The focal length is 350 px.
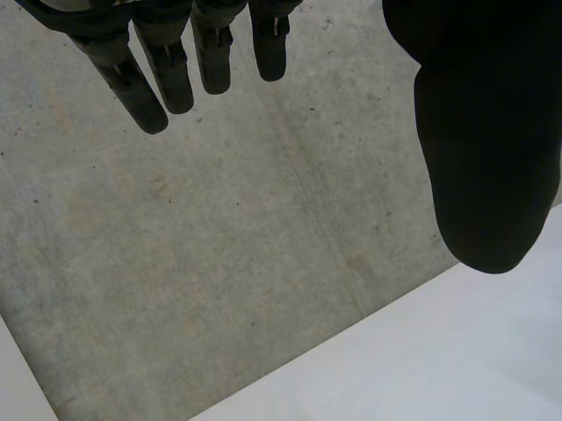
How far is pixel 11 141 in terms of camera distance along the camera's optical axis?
585mm

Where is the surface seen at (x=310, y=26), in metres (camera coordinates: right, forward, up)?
(0.057, 0.689, 0.376)

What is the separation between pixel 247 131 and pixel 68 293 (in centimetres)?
43.3

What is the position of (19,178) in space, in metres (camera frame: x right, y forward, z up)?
(-0.450, 0.586, 0.060)

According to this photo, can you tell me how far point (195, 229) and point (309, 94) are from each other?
1.138 feet

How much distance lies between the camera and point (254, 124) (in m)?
0.664

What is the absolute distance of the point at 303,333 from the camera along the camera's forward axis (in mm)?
679

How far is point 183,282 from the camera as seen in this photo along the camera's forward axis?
0.635 meters

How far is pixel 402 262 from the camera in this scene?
0.723m

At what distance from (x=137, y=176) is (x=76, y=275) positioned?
203 mm

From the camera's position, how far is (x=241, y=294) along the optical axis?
0.655 meters

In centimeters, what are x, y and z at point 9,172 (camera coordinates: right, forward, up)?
(-46.6, 58.3, 7.0)

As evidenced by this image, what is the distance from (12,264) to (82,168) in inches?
7.85

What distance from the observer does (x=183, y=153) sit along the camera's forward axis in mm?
638

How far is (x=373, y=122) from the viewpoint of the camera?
0.712 metres

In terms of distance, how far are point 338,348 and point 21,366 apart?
55.1 cm

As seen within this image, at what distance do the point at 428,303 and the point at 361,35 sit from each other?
0.558 meters

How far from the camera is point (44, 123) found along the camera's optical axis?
0.594 meters
